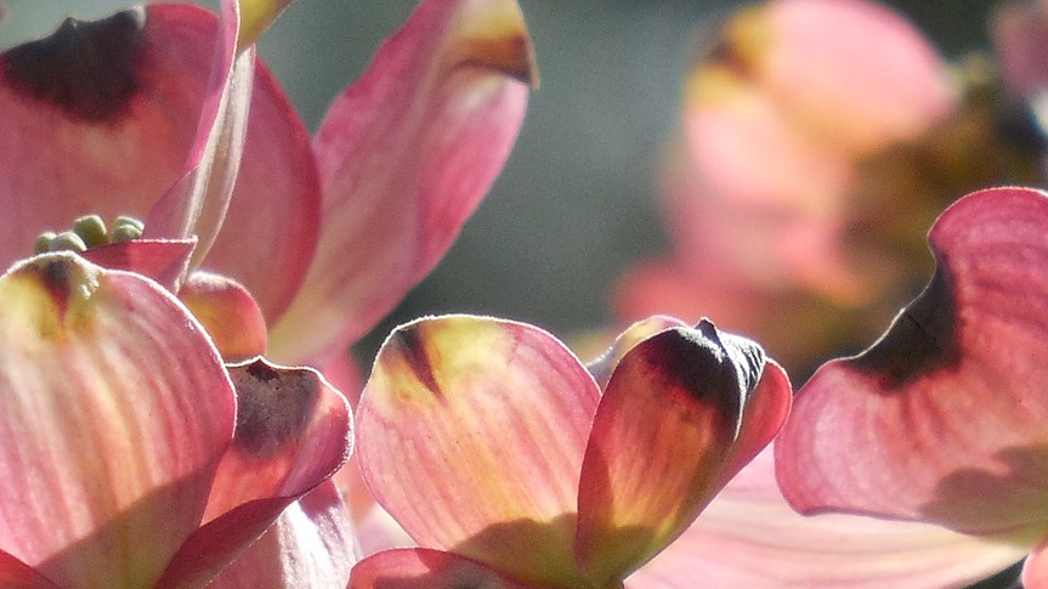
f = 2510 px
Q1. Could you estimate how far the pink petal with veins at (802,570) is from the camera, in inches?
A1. 12

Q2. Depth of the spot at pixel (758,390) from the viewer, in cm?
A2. 26

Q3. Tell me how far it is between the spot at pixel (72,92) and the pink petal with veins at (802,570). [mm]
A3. 113

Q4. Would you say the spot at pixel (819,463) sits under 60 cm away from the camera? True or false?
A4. True

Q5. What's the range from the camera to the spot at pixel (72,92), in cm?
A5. 32

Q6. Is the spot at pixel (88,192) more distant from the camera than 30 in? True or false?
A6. False

